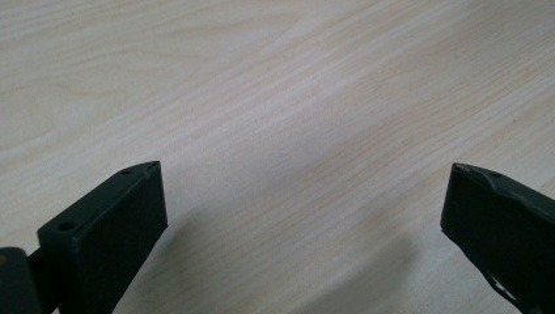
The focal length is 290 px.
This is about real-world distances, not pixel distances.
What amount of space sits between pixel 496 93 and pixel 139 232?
0.168 meters

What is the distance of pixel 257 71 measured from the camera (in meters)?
0.138

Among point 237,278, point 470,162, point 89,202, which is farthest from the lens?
point 470,162

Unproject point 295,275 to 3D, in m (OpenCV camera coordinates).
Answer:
(0.006, 0.043, 0.103)

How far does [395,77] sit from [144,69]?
12.2cm

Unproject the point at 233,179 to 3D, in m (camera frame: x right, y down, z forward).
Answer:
(-0.018, 0.009, 0.116)

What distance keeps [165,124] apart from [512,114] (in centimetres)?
16.3

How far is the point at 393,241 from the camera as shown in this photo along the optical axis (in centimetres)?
11.0

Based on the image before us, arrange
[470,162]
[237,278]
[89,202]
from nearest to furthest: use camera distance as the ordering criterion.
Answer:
[89,202] < [237,278] < [470,162]

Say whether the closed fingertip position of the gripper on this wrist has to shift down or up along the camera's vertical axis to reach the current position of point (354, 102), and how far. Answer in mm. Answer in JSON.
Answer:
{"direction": "up", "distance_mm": 33}

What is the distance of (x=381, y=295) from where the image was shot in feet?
0.337

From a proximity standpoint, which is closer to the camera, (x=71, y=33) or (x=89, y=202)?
(x=89, y=202)

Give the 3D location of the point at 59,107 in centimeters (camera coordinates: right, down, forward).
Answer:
(-9.6, -2.2, 12.4)

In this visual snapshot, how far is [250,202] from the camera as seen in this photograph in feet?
0.369

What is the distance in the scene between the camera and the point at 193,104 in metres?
0.128

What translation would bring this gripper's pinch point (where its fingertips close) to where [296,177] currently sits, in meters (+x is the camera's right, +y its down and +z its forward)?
(-0.002, 0.001, 0.004)

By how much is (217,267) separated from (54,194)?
7.0cm

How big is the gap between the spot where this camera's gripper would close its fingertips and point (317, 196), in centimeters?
1.1

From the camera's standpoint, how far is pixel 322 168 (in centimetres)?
12.0

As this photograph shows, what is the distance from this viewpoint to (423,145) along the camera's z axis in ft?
0.416

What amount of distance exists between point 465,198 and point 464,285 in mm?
48

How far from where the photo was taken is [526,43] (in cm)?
15.5

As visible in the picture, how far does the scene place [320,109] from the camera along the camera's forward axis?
0.430 feet

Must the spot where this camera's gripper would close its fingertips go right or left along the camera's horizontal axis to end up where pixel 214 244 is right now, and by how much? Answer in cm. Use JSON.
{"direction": "left", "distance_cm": 3.3}

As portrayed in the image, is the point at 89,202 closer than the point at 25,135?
Yes

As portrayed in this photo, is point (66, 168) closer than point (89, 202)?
No

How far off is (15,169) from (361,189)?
139 mm
